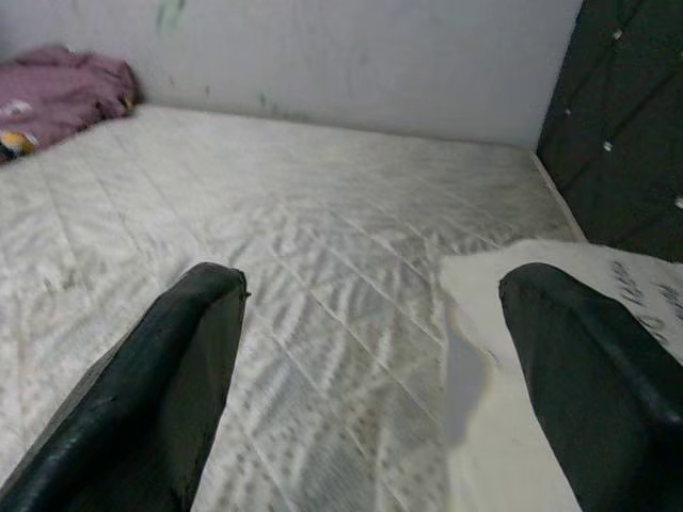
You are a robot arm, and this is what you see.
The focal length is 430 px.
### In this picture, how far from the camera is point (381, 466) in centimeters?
44.9

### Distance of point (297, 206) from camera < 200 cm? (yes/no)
Yes.

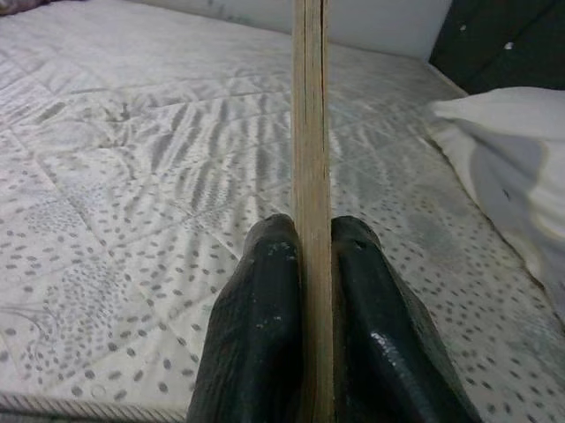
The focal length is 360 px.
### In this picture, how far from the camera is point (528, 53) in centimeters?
87.3

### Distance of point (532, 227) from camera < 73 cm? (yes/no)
Yes.

